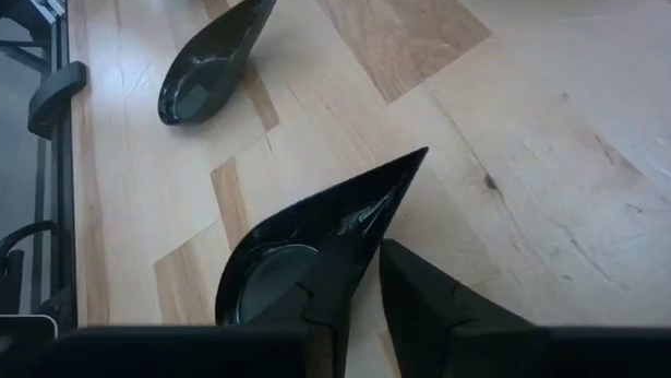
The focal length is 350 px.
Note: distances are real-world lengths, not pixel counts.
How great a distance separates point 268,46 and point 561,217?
0.156m

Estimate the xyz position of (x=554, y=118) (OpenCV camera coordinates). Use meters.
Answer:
(0.071, -0.023, 0.114)

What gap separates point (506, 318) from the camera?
0.198 feet

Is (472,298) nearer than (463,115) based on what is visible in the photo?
Yes

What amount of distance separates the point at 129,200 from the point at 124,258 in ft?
0.111

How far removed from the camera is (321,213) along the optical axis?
0.373ft

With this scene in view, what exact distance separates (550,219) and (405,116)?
0.062 metres

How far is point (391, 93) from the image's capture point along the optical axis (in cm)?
14.4

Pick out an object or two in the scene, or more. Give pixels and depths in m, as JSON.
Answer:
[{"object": "teardrop plate", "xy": [309, 250], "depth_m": 0.120}]

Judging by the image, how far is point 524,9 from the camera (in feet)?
0.426

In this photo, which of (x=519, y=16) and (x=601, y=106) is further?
(x=519, y=16)

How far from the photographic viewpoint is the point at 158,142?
0.667 feet

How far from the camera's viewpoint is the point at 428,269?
8.3 centimetres

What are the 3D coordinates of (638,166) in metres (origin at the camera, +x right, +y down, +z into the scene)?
(0.086, -0.006, 0.100)

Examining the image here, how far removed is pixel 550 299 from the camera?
0.100 metres

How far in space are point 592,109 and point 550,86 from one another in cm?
1.5

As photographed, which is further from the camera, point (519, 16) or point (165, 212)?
point (165, 212)

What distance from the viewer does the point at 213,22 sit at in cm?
18.5
